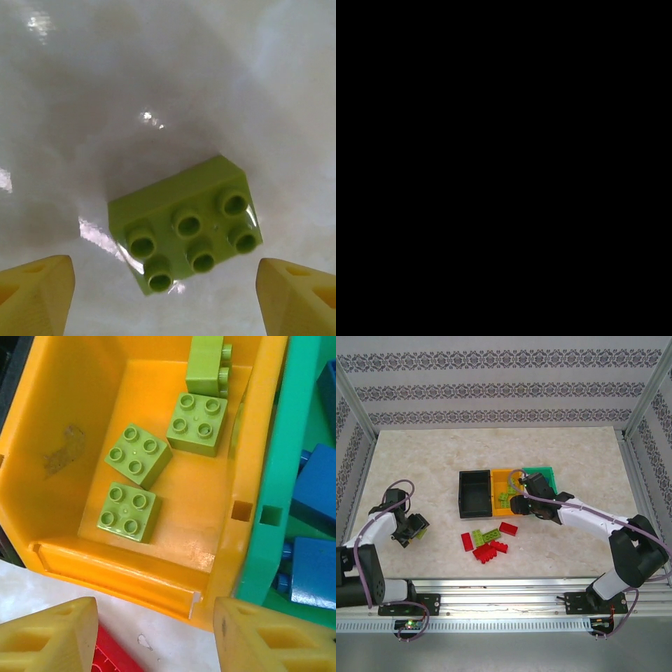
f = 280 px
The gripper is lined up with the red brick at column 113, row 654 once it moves 2.5 cm to the left and 7.9 cm down.
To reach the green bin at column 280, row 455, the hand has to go right.
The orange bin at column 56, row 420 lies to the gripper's left.
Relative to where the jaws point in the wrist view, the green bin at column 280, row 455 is 4.7 cm up.
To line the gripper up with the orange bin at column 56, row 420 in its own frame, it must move 4.9 cm up.
